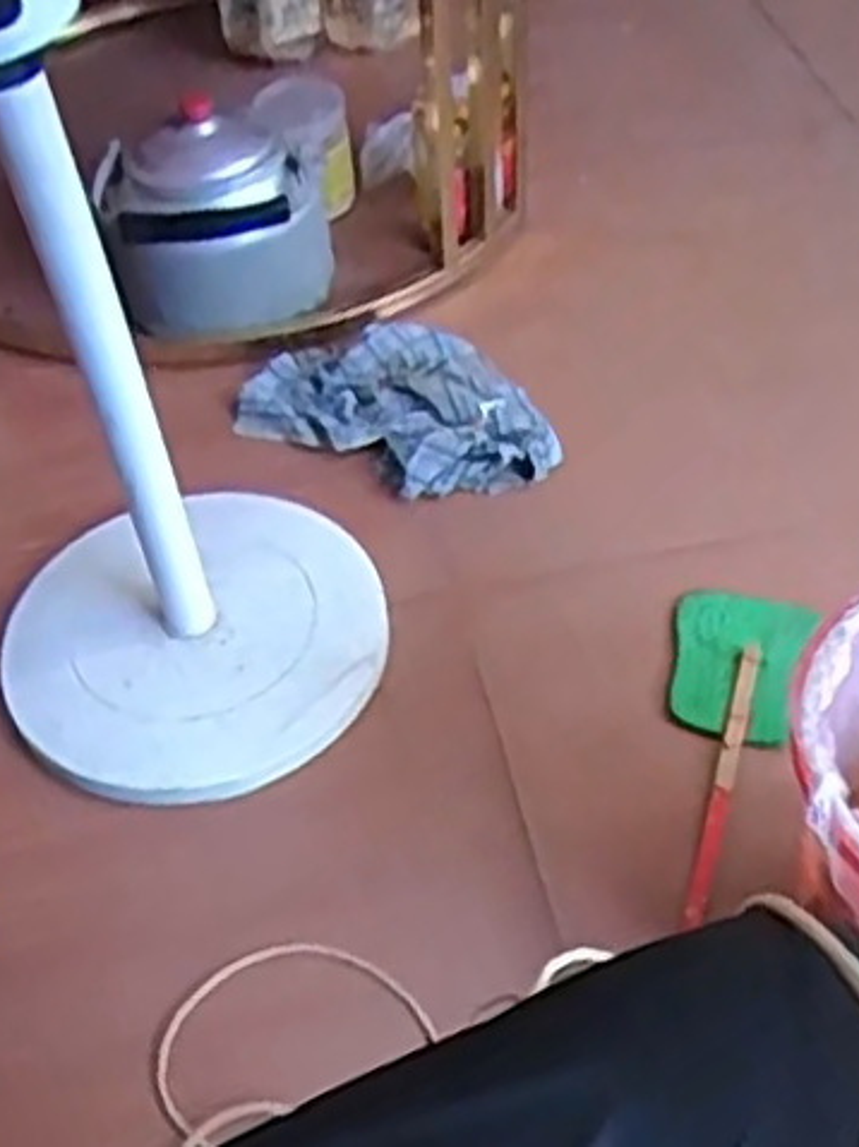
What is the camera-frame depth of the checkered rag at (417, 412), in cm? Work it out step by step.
Edge pixels: (275, 356), (558, 467)
Physical size parallel to the image plane ≈ 27.6 cm
Size in the image = √((558 - 275)² + (467 - 356)²) = 304 px
Focal length ≈ 1390 px
Depth = focal length × physical size / size in the image = 1390 × 27.6 / 304 = 126.2 cm
